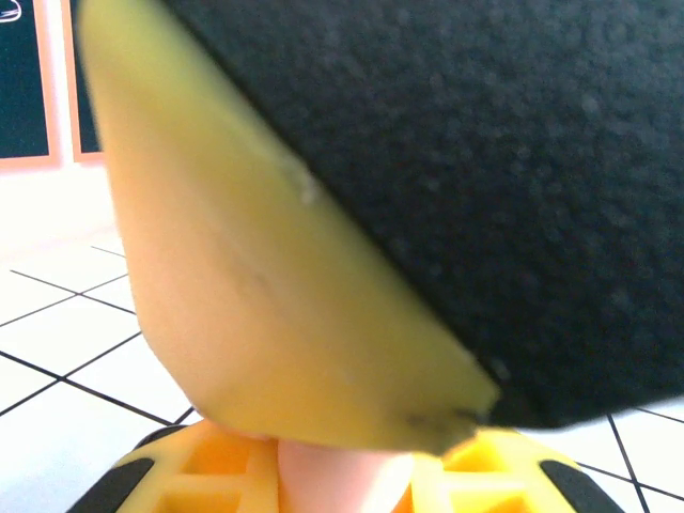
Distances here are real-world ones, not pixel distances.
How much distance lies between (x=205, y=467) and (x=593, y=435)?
35.5cm

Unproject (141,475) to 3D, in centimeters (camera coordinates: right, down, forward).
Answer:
(-3.0, 3.3, 6.4)

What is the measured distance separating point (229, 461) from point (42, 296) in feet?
1.433

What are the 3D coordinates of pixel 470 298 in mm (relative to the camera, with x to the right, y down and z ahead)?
(9, 3, 30)

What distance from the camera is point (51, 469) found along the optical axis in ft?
0.781

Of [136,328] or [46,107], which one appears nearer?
[136,328]

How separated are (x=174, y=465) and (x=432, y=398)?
50 mm

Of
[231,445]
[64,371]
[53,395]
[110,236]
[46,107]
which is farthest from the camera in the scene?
[110,236]

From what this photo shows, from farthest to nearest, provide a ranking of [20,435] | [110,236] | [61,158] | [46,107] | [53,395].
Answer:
1. [110,236]
2. [61,158]
3. [46,107]
4. [53,395]
5. [20,435]

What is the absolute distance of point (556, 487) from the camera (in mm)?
62

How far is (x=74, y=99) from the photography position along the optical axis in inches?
20.12

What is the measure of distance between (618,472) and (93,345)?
0.412 meters

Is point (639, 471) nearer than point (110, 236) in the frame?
Yes

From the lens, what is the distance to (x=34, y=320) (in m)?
0.373

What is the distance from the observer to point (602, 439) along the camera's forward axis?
32.4cm

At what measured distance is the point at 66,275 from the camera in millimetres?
459

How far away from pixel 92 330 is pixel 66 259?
0.177m

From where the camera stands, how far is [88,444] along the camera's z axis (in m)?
0.258

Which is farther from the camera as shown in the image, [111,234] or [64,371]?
[111,234]

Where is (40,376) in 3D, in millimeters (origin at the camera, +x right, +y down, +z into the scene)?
(-219, 86, 306)

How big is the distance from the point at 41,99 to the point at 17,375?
33.3cm

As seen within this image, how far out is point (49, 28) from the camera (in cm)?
46.6

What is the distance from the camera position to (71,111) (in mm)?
510
